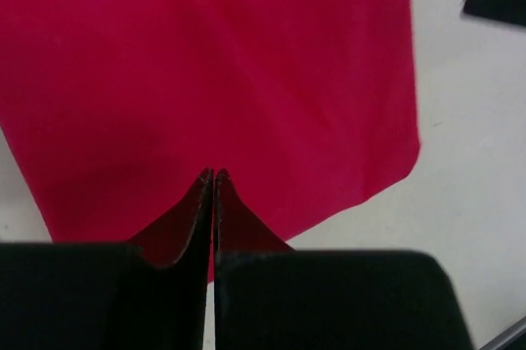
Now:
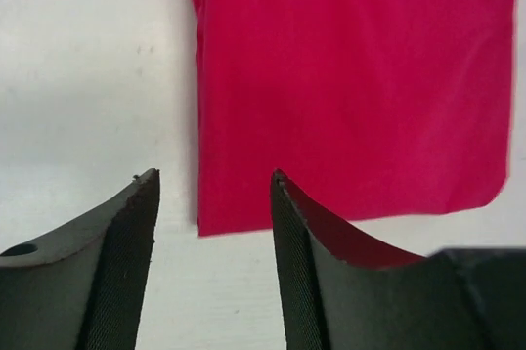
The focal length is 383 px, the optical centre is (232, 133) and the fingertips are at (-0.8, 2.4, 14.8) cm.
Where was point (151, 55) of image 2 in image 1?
out of view
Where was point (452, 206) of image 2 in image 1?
[370, 191]
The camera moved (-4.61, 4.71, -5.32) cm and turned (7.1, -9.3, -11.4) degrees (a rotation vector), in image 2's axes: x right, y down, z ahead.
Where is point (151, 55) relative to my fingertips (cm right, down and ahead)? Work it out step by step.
Match in image 1: out of view, so can't triangulate
Depth by eye ≈ 24.1 cm
Right of the camera = (x - centre x) * depth / focal length = (151 - 232) * 24.1 / 383 = -5.1 cm
Down from the camera = (y - centre y) * depth / focal length = (55 - 133) * 24.1 / 383 = -4.9 cm
Offset = (right, down, depth) - fingertips = (-5.1, -4.9, 24.1) - (-0.8, 2.4, 14.8) = (-4.3, -7.3, 9.3) cm
Between the fingers? no
